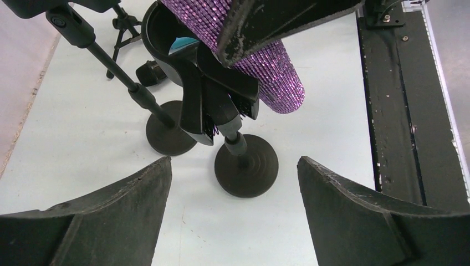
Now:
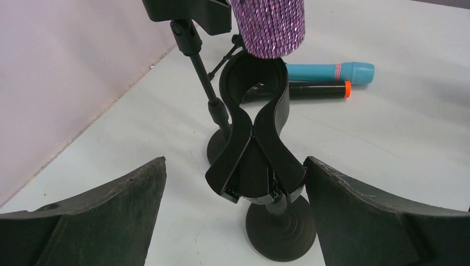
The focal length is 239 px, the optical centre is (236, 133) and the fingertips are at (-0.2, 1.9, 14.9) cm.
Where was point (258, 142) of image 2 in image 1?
[209, 77]
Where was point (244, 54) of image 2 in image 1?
[157, 6]
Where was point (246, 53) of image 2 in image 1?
[159, 3]
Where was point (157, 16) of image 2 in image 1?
[27, 12]
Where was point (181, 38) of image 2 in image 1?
[67, 30]
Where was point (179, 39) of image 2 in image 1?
[65, 31]
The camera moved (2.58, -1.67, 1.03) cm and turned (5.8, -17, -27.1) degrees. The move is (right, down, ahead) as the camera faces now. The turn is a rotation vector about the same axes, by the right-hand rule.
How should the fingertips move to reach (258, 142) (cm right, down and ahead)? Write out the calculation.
Same point in image 1: (209, 77)
Lens distortion: small
Without the rotation = (209, 77) rotated by (-5.8, 17, 27.1) degrees = (301, 111)
Disparity in x = 301 - 258 = 43 px
Pixels from centre = 301 - 236 = 65 px
Depth = (focal length × move right - pixels from centre × move ahead) / disparity = (239 × 2.58 - 65 × 1.03) / 43 = (616.62 - 66.95) / 43 = 549.67 / 43 = 12.8 cm
Right of the camera = (x - centre x) × depth / focal length = (258 - 236) × 12.8 / 239 = 1.2 cm
Down from the camera = (y - centre y) × depth / focal length = (142 - 133) × 12.8 / 239 = 0.5 cm
Offset = (right, down, depth) - fingertips = (1.2, 0.5, 12.8) - (-0.2, 1.9, 14.9) = (1.4, -1.4, -2.1) cm
Between the fingers? no
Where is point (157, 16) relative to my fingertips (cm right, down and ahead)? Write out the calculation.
Same point in image 1: (27, 12)
Lens distortion: small
Without the rotation = (27, 12) rotated by (-5.8, 17, 27.1) degrees = (188, 4)
Disparity in x = 188 - 157 = 31 px
Pixels from centre = 188 - 236 = -48 px
Depth = (focal length × move right - pixels from centre × move ahead) / disparity = (239 × 2.58 - (-48) × 1.03) / 31 = (616.62 - (-49.44)) / 31 = 666.06 / 31 = 21.5 cm
Right of the camera = (x - centre x) × depth / focal length = (157 - 236) × 21.5 / 239 = -7.1 cm
Down from the camera = (y - centre y) × depth / focal length = (16 - 133) × 21.5 / 239 = -10.5 cm
Offset = (right, down, depth) - fingertips = (-7.1, -10.5, 21.5) - (-0.2, 1.9, 14.9) = (-6.9, -12.4, 6.6) cm
Between the fingers? no
